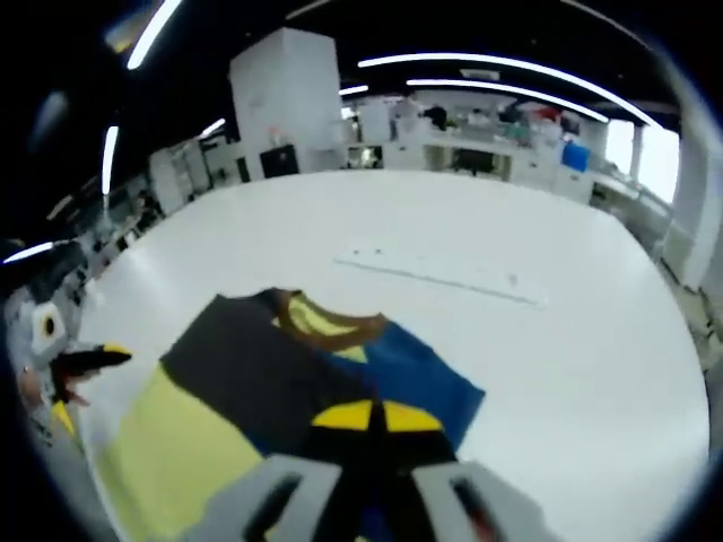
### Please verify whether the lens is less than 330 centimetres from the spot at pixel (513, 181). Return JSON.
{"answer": true}

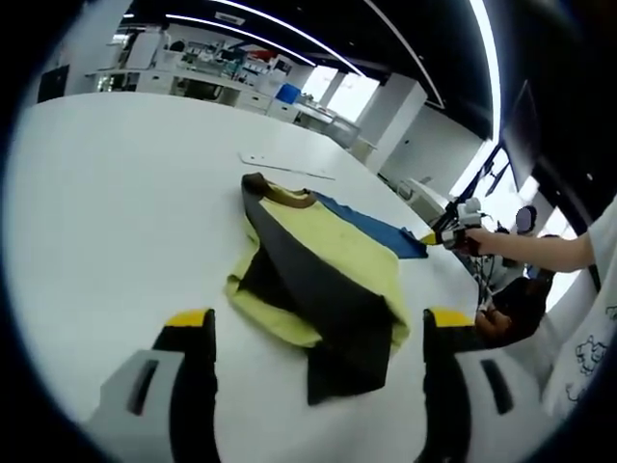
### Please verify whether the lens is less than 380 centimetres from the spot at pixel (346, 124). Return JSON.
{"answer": true}

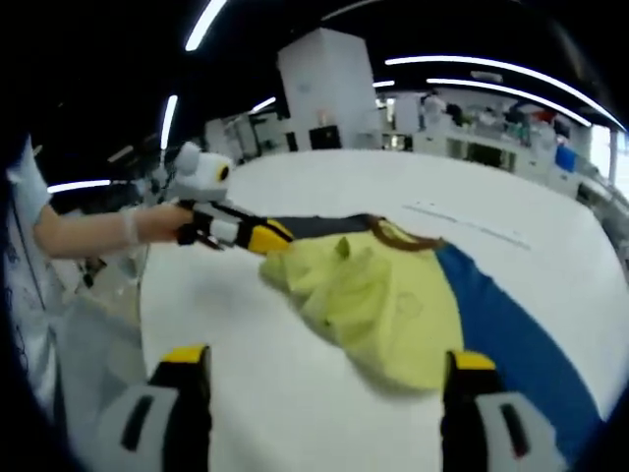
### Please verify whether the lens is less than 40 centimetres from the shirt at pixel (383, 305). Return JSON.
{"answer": true}

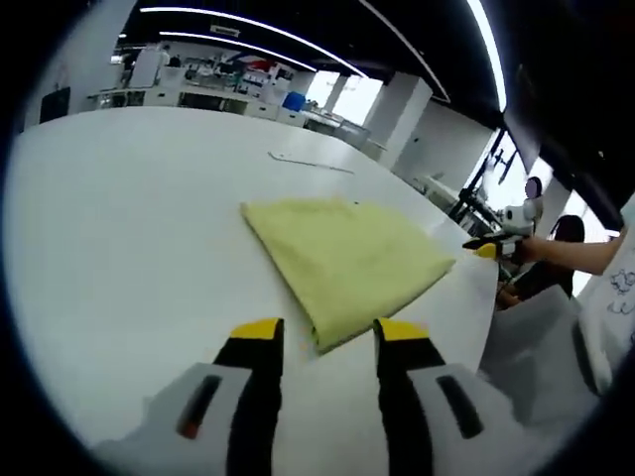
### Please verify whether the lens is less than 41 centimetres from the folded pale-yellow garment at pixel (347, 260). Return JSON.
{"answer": true}

